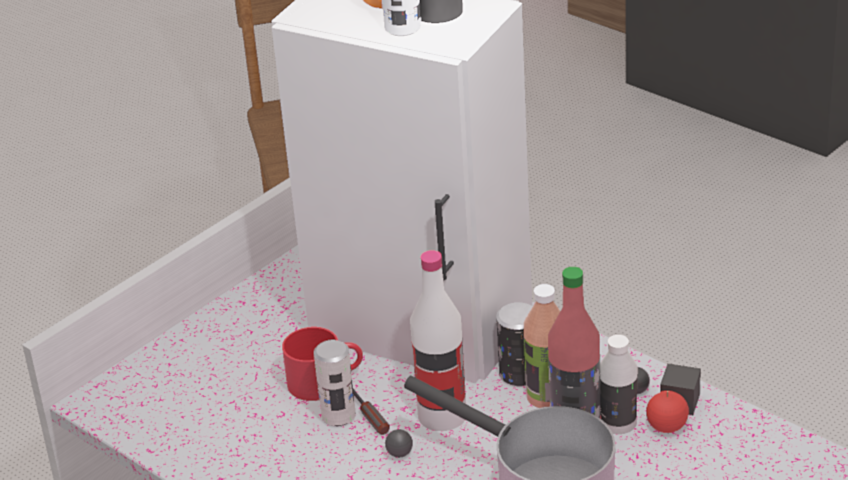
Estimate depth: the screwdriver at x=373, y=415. Close to 9.5 ft.
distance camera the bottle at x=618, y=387 The camera is 9.2 ft from the bottle at x=618, y=387.
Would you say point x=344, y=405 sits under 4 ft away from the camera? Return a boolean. false
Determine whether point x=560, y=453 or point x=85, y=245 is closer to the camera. Looks like point x=560, y=453.
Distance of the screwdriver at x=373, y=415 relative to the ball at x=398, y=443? About 0.3 ft apart.
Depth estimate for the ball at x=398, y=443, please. Around 9.2 ft.
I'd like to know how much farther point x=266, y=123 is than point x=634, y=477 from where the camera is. About 5.1 ft further away.
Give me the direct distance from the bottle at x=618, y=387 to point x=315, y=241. Around 1.7 ft, point to point.
